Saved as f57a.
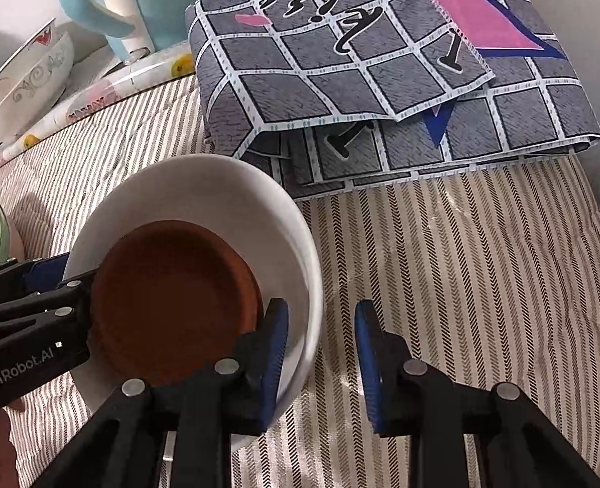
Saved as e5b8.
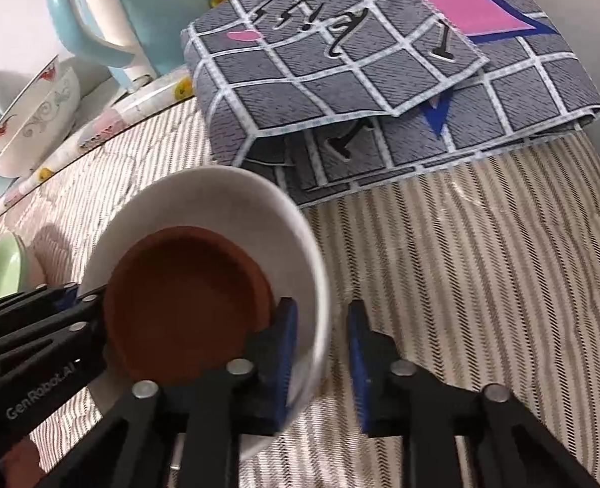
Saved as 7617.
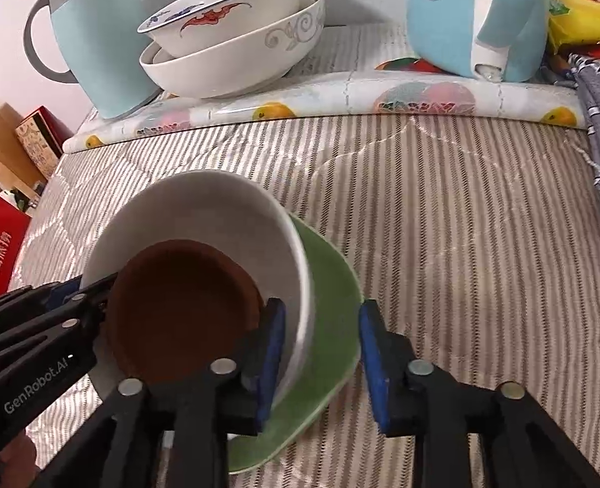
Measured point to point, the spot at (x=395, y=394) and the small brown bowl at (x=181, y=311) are 10 centimeters apart.
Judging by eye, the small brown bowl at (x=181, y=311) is 13 centimeters from the camera.
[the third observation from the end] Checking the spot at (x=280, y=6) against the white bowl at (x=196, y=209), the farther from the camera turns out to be the spot at (x=280, y=6).
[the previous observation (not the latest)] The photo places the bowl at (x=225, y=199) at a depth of 13 centimeters.
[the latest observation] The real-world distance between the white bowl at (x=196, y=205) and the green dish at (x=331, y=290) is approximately 8 centimeters.
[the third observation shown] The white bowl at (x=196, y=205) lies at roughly 15 centimeters from the camera.
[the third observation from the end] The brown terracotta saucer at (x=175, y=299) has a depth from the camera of 12 centimeters.
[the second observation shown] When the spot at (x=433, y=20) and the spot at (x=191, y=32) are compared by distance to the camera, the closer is the spot at (x=433, y=20).
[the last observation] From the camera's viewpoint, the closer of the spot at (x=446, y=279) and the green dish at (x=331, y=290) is the green dish at (x=331, y=290).
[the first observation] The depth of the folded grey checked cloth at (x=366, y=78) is 16 centimeters.
